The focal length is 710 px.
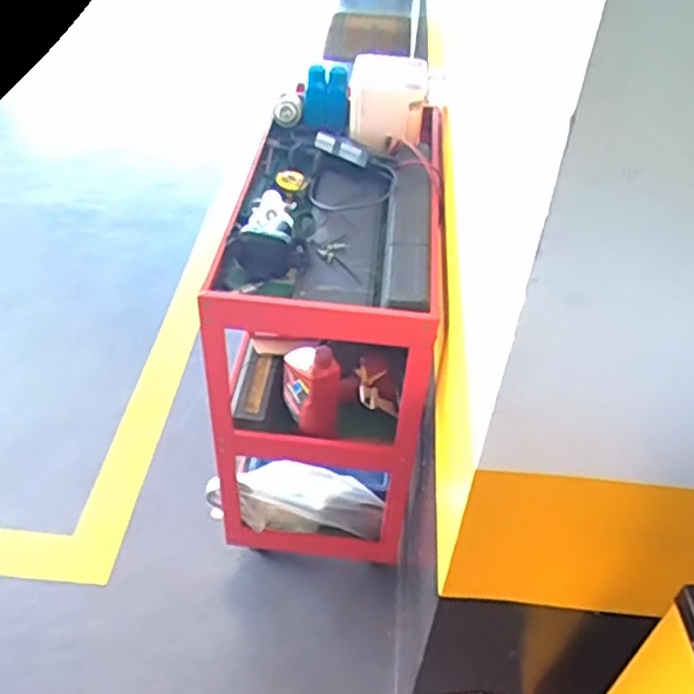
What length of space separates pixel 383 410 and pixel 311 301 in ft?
1.092

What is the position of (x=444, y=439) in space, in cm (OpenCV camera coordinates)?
(13.4, 12.6, 97.7)

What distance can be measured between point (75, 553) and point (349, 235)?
0.904 meters

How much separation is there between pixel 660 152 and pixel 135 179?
90.12 inches

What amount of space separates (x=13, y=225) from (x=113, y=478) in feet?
3.529

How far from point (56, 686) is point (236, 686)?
326 mm

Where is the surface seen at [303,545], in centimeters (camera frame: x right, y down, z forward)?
(-8.6, 39.0, 139.5)

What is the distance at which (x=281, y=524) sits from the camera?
4.463ft

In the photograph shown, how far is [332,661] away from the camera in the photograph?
56.56 inches

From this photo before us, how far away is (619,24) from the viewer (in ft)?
1.282

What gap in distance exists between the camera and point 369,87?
4.239 feet

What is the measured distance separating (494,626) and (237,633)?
2.151 ft

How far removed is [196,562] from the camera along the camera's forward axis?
1517mm

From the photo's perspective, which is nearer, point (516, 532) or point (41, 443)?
point (516, 532)

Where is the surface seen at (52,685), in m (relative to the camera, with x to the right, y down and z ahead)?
(-0.539, 0.618, 1.300)

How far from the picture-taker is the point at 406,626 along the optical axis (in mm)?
1308

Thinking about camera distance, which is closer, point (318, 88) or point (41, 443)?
point (318, 88)

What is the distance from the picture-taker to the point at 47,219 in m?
2.289

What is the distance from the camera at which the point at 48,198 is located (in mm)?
2334

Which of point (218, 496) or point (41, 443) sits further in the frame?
point (41, 443)

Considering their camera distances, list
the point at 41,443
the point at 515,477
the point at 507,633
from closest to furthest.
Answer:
the point at 515,477, the point at 507,633, the point at 41,443

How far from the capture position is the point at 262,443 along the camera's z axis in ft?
3.896

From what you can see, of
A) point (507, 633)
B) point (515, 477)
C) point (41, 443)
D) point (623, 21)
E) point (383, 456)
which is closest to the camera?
point (623, 21)
